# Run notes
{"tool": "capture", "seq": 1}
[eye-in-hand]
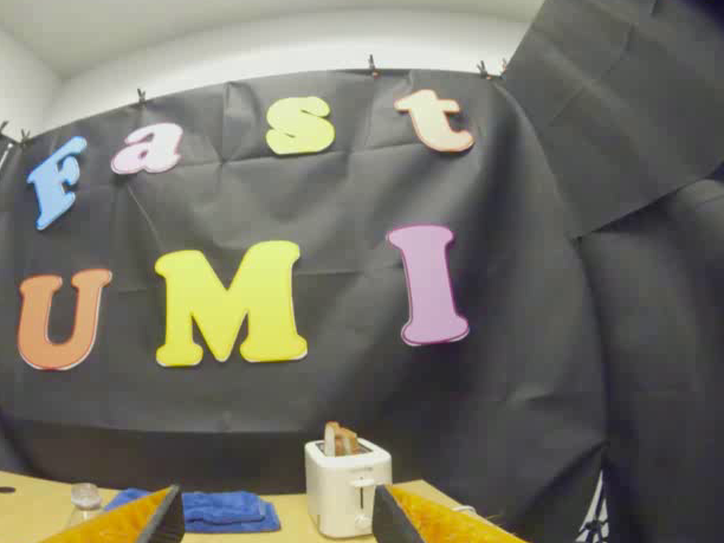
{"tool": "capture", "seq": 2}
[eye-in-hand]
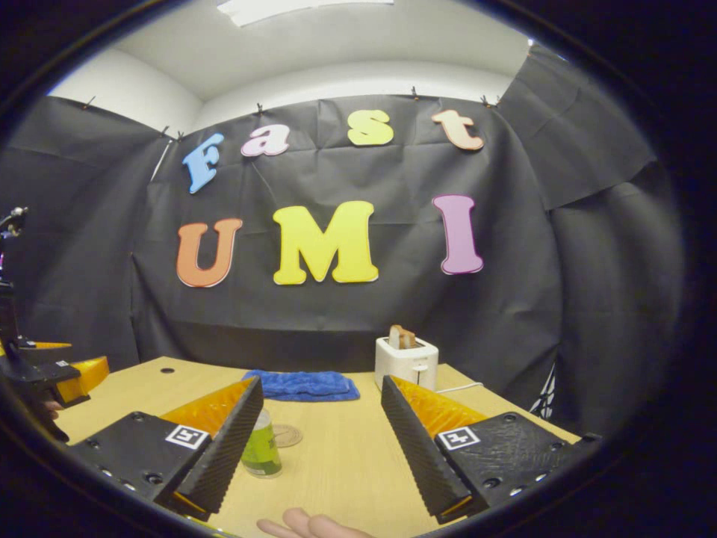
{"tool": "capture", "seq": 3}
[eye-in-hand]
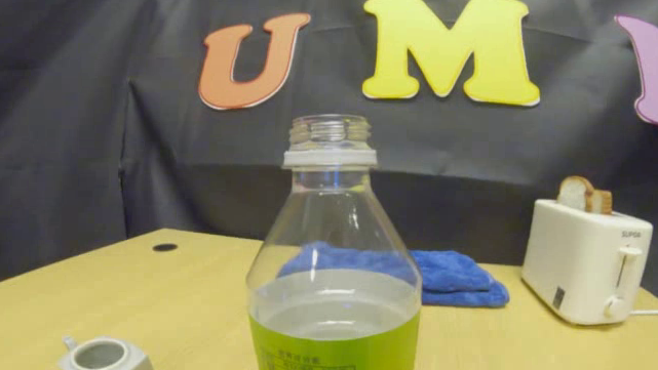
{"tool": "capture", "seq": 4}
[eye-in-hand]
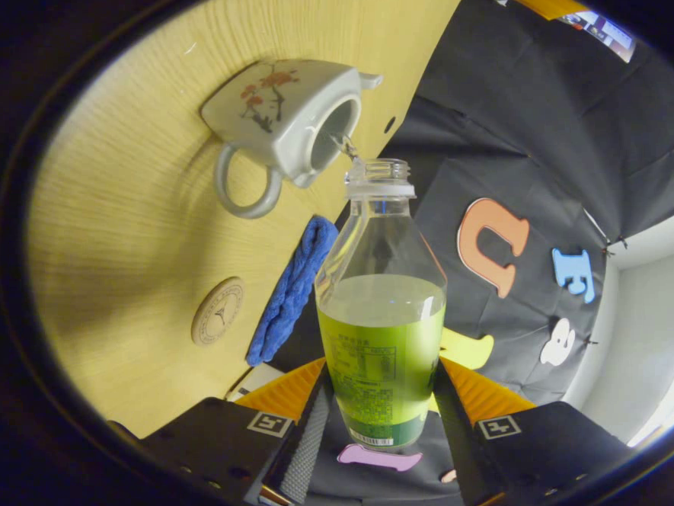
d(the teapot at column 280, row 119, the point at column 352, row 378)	12.5 cm
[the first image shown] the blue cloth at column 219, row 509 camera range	52.8 cm
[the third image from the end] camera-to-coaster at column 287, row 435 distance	35.9 cm
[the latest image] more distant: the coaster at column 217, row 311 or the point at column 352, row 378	the coaster at column 217, row 311
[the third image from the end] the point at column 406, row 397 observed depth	11.3 cm
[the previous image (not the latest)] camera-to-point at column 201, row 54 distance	88.5 cm
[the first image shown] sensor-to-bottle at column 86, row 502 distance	21.4 cm
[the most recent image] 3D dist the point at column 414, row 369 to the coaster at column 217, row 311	23.4 cm
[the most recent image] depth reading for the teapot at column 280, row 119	7.1 cm
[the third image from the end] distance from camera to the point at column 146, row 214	89.1 cm
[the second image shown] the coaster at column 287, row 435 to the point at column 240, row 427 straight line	40.9 cm
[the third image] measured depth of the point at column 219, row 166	81.1 cm
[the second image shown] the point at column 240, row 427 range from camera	8.3 cm
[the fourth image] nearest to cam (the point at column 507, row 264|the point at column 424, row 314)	the point at column 424, row 314
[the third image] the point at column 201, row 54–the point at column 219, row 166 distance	42.4 cm
